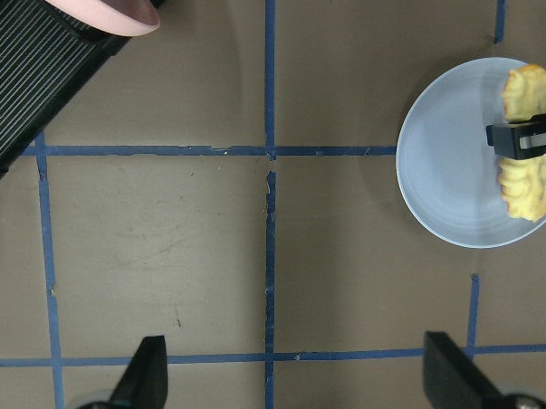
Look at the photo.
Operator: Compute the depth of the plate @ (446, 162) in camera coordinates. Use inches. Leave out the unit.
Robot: 18.2
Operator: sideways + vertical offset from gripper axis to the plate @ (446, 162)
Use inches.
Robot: 7.6 right, 2.2 up
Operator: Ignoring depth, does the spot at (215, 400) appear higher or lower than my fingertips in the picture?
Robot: lower
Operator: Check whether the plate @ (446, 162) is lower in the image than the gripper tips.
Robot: no
